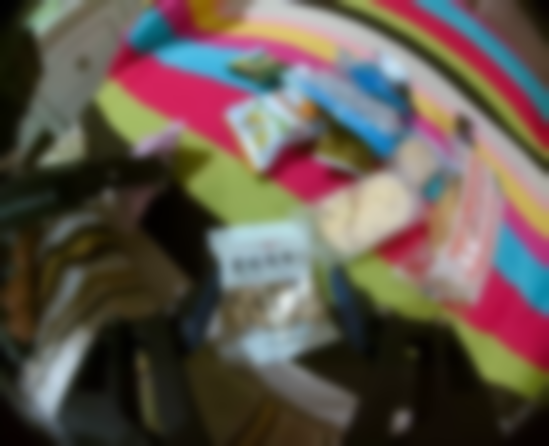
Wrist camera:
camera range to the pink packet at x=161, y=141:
12.0 cm
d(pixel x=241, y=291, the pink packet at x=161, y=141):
10.8 cm
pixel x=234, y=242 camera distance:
11.7 cm
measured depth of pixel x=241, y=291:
10.0 cm
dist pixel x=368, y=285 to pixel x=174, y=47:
38.8 cm
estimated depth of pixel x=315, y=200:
13.1 cm
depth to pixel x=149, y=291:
11.6 cm
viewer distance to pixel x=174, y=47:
22.2 cm
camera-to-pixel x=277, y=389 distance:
9.6 cm
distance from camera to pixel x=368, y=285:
11.9 cm
